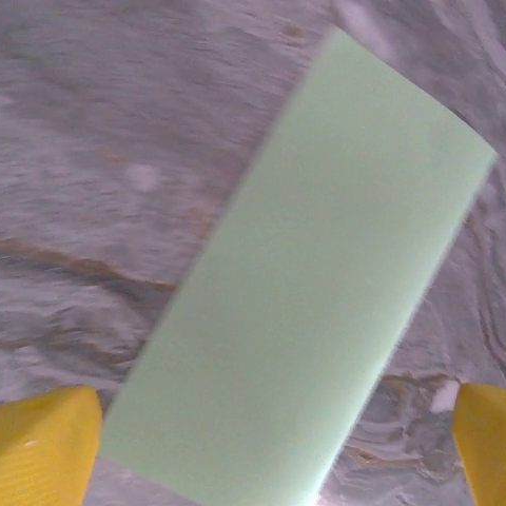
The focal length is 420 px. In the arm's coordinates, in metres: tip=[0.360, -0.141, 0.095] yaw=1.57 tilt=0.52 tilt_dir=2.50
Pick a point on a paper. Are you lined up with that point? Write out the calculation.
Paper: at (236, 410)
Going straight down, the gripper lands at: (211, 332)
Error right in the picture ≈ 0.011 m
Error up in the picture ≈ -0.035 m
Picture right, in the arm's axes = (cos(yaw), sin(yaw)) = (cos(1.57), sin(1.57)) = (0.001, 1.000)
Picture up, in the arm's axes = (-sin(yaw), cos(yaw)) = (-1.000, 0.001)
Move = error right * picture right + error up * picture up = 0.011 * (0.001, 1.000) + (-0.035) * (-1.000, 0.001) = (0.035, 0.011) m
New position = tip + move = (0.360, -0.141) + (0.035, 0.011) = (0.395, -0.130) m
Distance to move = sqrt(0.035^2 + 0.011^2) = 0.037 m
Lined up (within 0.02 m)? 0.037 >= 0.02, so no
